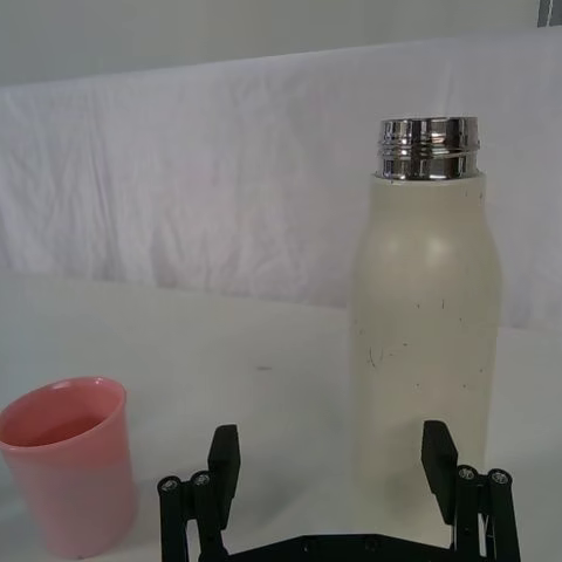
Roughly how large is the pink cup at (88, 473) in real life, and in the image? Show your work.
Physical size: about 10.1 cm
Edge pixels: (45, 386), (121, 539)
Size in pixels = sqrt((121 - 45)^2 + (539 - 386)^2) = 171 px
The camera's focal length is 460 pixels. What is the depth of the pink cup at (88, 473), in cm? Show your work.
Depth = focal length * physical size / size in pixels = 460 * 10.1 / 171 = 27.2 cm
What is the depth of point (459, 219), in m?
0.158
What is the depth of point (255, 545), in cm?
26.6
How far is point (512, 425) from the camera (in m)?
0.362
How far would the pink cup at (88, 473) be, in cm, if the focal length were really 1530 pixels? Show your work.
Depth = focal length * physical size / size in pixels = 1530 * 10.1 / 171 = 90.4 cm
